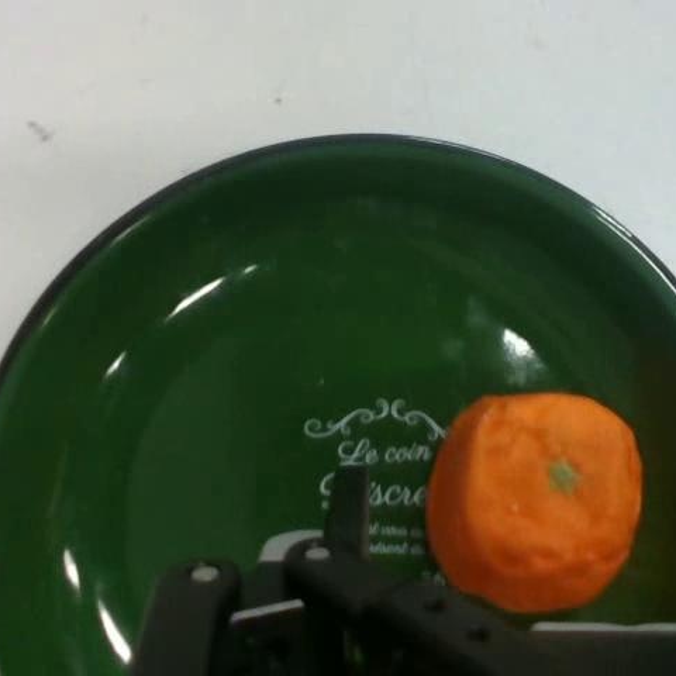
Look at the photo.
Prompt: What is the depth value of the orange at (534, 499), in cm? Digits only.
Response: 21.9

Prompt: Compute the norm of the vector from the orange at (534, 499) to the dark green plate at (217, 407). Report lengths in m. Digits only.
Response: 0.110

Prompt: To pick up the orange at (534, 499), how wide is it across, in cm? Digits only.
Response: 6.2

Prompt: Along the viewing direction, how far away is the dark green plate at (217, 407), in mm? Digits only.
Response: 274

